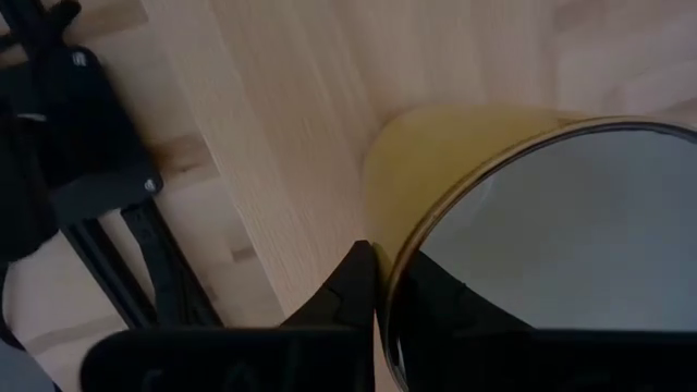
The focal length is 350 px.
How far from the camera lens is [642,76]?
0.371 m

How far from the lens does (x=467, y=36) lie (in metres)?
0.184

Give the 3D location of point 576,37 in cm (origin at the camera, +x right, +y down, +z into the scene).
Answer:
(22.2, -15.9, 34.2)

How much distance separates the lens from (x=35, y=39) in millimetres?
254

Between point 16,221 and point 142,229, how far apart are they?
0.398 feet

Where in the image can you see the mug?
[512,219]

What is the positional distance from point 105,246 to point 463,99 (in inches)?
13.06

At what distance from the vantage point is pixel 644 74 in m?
0.371

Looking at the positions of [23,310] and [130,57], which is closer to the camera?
[130,57]

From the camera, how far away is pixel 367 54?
0.180 m

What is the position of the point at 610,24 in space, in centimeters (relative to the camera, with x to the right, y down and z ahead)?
(25.6, -17.3, 34.4)

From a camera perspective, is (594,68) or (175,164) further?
(594,68)

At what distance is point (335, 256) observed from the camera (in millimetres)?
215

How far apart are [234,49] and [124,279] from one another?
27.4 centimetres

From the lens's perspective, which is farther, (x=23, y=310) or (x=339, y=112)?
(x=23, y=310)

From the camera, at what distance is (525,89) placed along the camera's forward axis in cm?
19.9

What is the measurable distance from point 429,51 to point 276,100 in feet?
0.276

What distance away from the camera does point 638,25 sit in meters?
0.350
